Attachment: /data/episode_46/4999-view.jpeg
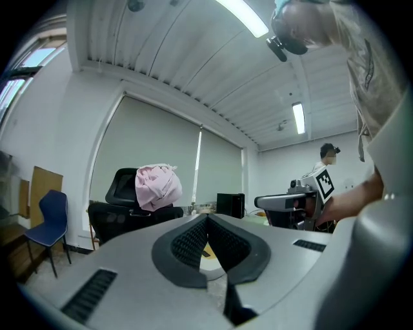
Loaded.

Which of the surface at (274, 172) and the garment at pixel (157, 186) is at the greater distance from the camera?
surface at (274, 172)

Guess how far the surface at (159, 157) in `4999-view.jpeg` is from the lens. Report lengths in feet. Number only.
5.2

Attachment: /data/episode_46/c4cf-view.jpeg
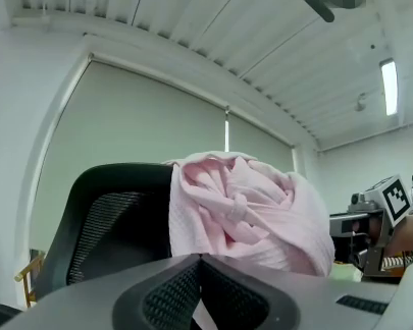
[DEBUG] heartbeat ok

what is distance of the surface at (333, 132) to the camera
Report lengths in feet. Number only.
9.3

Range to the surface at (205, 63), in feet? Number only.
5.6

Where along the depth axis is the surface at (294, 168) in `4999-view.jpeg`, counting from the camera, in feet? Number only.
8.5

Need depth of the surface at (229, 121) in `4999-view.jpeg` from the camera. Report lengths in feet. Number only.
8.3

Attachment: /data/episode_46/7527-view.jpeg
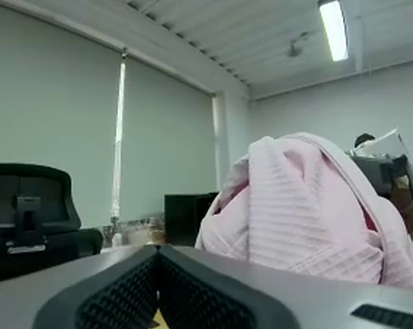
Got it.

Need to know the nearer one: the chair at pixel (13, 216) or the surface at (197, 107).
chair at pixel (13, 216)

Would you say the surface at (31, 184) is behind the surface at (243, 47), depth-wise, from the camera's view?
Nope

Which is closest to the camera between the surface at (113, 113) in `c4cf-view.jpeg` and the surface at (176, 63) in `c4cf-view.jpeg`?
surface at (113, 113) in `c4cf-view.jpeg`

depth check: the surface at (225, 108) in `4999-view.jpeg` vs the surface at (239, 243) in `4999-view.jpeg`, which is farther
surface at (225, 108) in `4999-view.jpeg`

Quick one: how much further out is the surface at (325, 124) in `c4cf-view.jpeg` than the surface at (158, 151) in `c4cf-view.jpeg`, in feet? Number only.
4.1

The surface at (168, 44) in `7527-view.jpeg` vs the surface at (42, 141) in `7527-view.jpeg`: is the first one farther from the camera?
Yep

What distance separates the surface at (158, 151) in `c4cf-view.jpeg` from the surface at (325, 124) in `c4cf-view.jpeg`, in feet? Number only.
10.5

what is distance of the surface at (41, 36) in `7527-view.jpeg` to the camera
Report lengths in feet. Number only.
4.3

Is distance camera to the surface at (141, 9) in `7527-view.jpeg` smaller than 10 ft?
Yep

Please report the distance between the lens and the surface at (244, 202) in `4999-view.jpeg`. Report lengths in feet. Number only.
6.2

